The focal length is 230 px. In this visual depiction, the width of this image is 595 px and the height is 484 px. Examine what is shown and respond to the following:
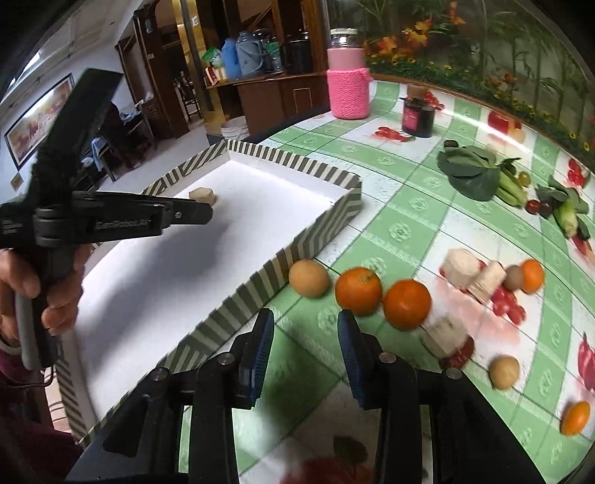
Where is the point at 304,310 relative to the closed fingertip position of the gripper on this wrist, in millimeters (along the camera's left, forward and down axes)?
(0, 27, 1)

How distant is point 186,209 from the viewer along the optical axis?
0.156m

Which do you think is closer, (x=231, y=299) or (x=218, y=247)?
(x=231, y=299)

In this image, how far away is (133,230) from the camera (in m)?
0.094

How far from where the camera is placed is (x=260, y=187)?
252mm

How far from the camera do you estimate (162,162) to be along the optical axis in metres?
2.286

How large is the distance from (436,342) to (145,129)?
398.8cm

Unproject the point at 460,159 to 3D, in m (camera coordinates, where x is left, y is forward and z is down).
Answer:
(-0.207, 0.231, -0.128)

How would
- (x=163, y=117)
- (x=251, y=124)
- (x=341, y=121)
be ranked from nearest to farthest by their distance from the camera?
(x=341, y=121), (x=251, y=124), (x=163, y=117)

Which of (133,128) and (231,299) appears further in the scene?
(133,128)

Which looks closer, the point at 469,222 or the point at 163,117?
the point at 469,222

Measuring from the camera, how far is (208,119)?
183.3 centimetres

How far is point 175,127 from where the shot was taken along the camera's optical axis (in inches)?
107.84

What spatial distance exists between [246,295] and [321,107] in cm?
45.1

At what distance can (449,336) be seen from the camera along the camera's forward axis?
0.355ft

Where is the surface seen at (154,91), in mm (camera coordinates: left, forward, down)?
(2198, 2167, -2434)

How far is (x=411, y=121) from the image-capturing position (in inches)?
11.79

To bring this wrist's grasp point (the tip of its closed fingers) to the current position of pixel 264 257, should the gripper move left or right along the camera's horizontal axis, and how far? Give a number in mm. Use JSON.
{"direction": "left", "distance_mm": 33}

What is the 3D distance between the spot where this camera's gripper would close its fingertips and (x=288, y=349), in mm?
28

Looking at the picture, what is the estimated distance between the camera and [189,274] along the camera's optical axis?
18.5 centimetres

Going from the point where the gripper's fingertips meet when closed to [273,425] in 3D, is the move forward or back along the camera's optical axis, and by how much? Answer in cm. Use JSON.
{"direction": "back", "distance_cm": 2.1}

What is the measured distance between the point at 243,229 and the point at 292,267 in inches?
3.19

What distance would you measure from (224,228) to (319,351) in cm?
14.8

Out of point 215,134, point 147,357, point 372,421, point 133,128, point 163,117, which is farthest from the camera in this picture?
point 163,117

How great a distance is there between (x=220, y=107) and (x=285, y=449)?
2.207 metres

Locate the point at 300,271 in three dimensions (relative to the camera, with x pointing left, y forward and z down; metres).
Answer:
(0.002, 0.149, 0.010)

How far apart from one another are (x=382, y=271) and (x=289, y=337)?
0.084 m
